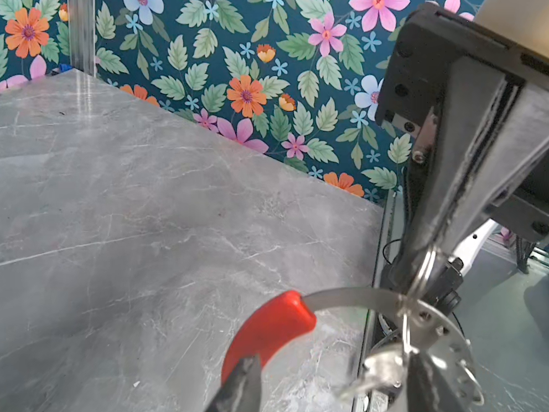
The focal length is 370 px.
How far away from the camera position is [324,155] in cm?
80.2

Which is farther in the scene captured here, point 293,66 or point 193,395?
point 293,66

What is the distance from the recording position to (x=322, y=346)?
1.651 ft

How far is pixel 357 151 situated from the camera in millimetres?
768

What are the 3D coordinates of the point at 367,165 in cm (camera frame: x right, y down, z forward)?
(20.1, -8.1, 77.8)

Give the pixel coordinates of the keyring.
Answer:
(441, 328)

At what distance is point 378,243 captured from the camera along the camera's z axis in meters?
0.657

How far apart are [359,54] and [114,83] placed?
0.564 m

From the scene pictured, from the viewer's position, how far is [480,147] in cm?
12.2

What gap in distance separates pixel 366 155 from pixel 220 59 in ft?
1.164

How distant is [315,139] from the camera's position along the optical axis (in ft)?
2.590

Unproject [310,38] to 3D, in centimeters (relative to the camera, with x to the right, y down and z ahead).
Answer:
(6.8, -29.8, 67.7)

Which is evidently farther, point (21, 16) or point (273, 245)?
point (21, 16)

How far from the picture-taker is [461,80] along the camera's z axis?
4.93 inches

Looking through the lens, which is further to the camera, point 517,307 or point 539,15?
point 517,307

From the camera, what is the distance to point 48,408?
1.335 ft

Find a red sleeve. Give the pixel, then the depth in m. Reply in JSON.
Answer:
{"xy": [268, 331], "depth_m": 0.137}

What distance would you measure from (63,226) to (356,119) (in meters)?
0.509

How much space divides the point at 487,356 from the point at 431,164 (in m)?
0.535
